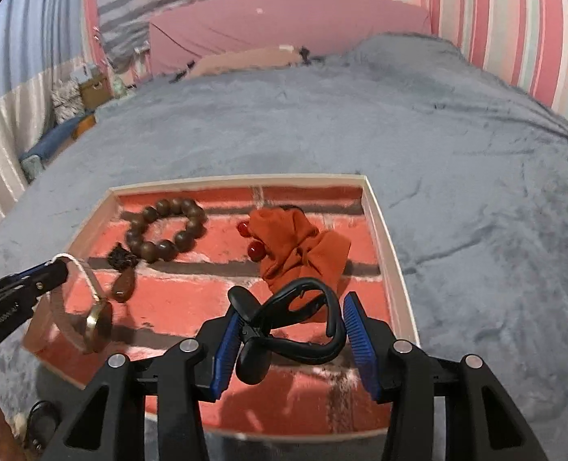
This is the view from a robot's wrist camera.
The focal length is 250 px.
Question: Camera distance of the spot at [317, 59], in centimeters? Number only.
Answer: 130.4

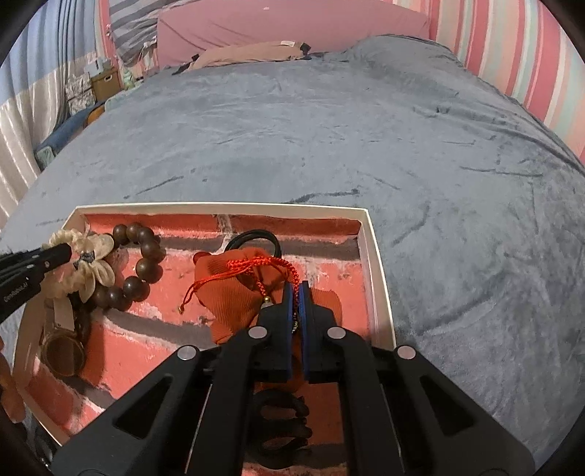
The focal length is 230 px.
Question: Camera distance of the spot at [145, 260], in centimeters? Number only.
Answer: 16.0

